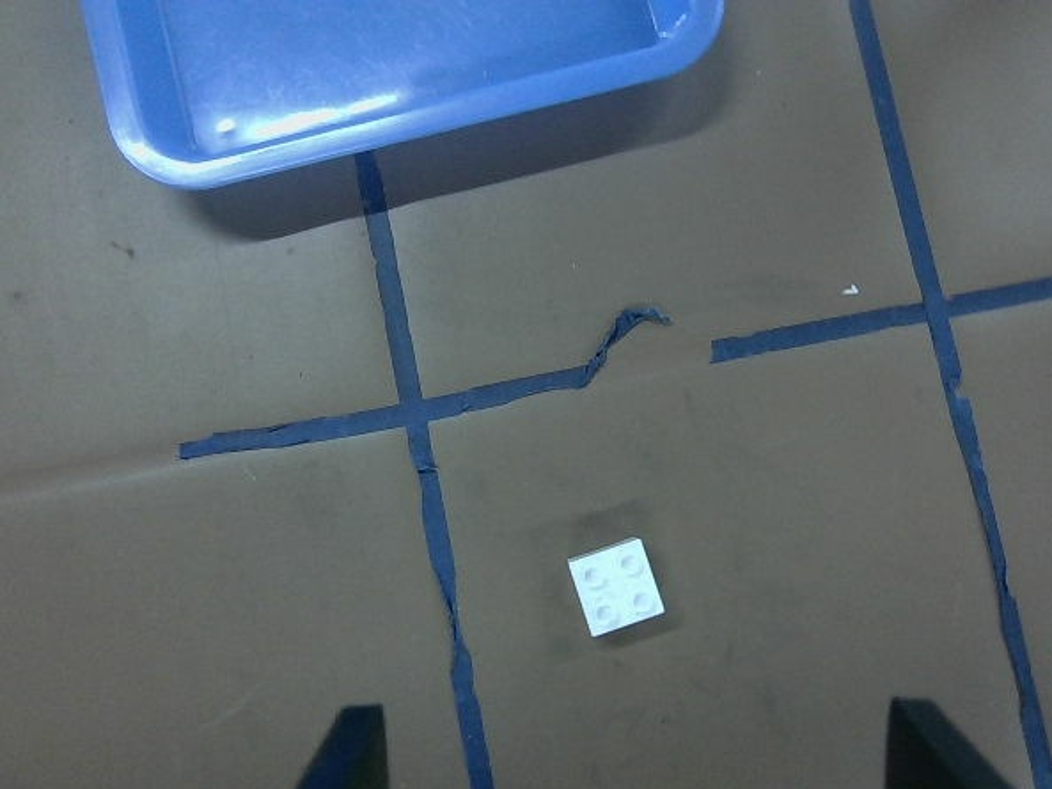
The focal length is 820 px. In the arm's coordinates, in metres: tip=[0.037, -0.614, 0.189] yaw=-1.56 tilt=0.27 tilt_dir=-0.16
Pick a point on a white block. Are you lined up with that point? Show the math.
White block: at (612, 577)
Where the gripper would land: (581, 639)
Offset right in the image ~ 0.012 m
Offset up in the image ~ 0.026 m
Image right, in the arm's axes = (cos(yaw), sin(yaw)) = (cos(-1.56), sin(-1.56)) = (0.011, -1.000)
Image up, in the arm's axes = (-sin(yaw), cos(yaw)) = (1.000, 0.011)
Move = offset right * image right + offset up * image up = 0.012 * (0.011, -1.000) + 0.026 * (1.000, 0.011) = (0.026, -0.012) m
Goal = tip + move = (0.037, -0.614) + (0.026, -0.012) = (0.063, -0.626) m
Distance to move = sqrt(0.026**2 + (-0.012)**2) = 0.029 m
Lined up (within 0.02 m)? 0.029 >= 0.02, so no
